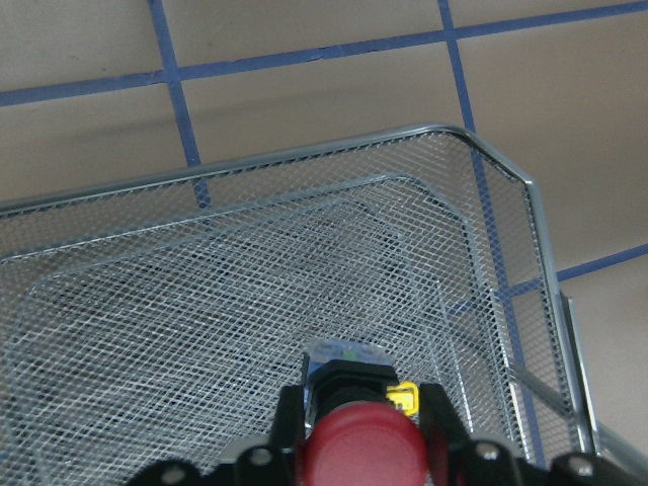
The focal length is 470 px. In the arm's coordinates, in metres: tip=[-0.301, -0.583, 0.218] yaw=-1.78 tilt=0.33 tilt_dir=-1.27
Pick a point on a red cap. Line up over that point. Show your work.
Red cap: at (366, 444)
Going straight down, the gripper lands at: (360, 412)
Gap right in the picture ≈ -0.011 m
Gap up in the picture ≈ 0.002 m
Picture right, in the arm's axes = (cos(yaw), sin(yaw)) = (cos(-1.78), sin(-1.78)) = (-0.208, -0.978)
Picture up, in the arm's axes = (-sin(yaw), cos(yaw)) = (0.978, -0.208)
Move = gap right × picture right + gap up × picture up = -0.011 × (-0.208, -0.978) + 0.002 × (0.978, -0.208) = (0.004, 0.010) m
Goal = tip + move = (-0.301, -0.583) + (0.004, 0.010) = (-0.297, -0.573) m
Length of the move = √(0.004² + 0.010²) = 0.011 m
Already lined up (within 0.02 m)? 0.011 < 0.02, so yes
